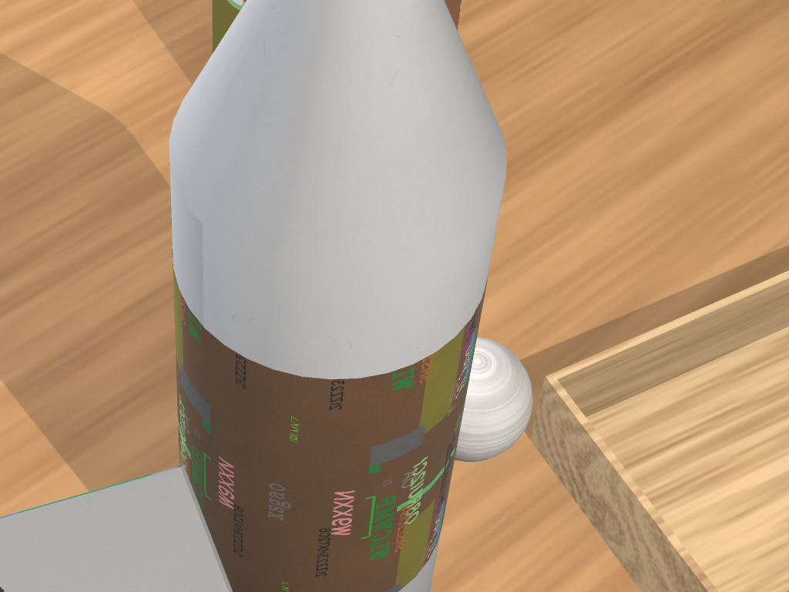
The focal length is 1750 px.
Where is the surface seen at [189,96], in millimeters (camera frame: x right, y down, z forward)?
(-45, -44, 387)

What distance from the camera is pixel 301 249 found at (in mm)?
367

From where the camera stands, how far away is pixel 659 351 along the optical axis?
571mm

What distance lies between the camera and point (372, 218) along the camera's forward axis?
36.4 centimetres

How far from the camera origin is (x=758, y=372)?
1.953 ft

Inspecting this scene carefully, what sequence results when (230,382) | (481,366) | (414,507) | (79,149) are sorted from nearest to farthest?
1. (230,382)
2. (414,507)
3. (481,366)
4. (79,149)

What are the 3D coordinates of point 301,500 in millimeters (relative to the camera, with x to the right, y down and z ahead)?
(-23, 51, 437)

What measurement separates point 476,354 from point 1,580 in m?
0.266

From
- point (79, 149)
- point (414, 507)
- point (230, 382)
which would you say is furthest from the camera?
point (79, 149)

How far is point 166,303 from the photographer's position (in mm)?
599

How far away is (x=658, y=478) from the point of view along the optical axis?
565mm

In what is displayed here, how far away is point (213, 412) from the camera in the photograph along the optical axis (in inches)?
16.76

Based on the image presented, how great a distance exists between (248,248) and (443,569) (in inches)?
7.88

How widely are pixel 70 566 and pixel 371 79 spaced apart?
0.115 m

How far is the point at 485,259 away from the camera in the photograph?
1.310 ft

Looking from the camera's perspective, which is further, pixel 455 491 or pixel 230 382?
pixel 455 491

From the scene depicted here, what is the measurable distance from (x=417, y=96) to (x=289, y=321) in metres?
0.060

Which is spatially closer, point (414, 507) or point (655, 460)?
point (414, 507)

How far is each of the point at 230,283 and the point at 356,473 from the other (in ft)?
0.232

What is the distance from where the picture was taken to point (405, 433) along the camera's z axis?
0.423 meters

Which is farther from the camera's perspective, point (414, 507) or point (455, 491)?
point (455, 491)

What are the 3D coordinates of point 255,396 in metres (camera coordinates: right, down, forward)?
(-0.032, 0.023, 0.408)

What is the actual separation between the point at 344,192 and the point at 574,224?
28.6 cm
